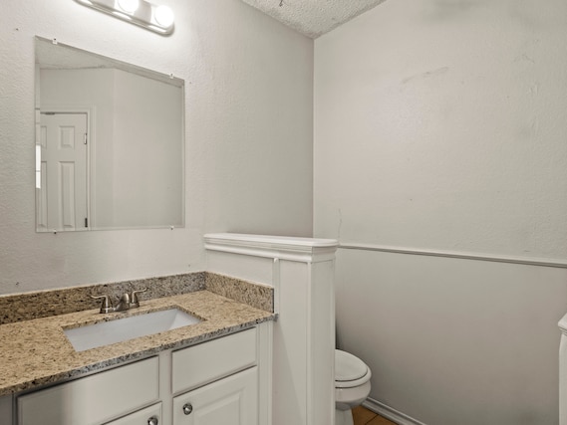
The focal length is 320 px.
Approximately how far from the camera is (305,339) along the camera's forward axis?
1.26m

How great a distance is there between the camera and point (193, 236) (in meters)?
1.70

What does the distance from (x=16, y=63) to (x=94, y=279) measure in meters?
0.90

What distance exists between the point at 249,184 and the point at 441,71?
1.22m

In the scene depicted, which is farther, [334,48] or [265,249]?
[334,48]

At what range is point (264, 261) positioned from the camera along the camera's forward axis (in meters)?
1.42

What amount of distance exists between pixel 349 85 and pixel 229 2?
881 millimetres

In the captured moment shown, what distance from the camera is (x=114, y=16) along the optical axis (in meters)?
1.44

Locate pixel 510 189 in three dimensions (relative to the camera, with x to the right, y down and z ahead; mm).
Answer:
(1051, -106, 1512)

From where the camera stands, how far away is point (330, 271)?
132cm

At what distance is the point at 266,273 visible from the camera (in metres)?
1.42

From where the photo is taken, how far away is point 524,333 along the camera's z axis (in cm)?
148

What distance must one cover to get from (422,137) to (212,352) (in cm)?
152

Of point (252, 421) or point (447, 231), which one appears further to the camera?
point (447, 231)

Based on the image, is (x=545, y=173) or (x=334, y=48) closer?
(x=545, y=173)

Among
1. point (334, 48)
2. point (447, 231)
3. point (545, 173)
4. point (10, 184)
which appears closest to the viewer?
point (10, 184)

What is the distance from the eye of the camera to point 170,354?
107 centimetres

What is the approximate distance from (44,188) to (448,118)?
1.91 m

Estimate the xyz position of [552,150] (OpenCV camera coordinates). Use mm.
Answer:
(1149, -263, 1398)

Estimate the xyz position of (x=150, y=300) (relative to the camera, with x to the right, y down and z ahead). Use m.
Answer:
(-0.63, 0.42, 1.52)

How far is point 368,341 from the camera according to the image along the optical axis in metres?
2.04

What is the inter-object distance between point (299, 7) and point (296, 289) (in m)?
1.74

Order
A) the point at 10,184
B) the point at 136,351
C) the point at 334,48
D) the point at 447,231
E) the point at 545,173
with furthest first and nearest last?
the point at 334,48, the point at 447,231, the point at 545,173, the point at 10,184, the point at 136,351
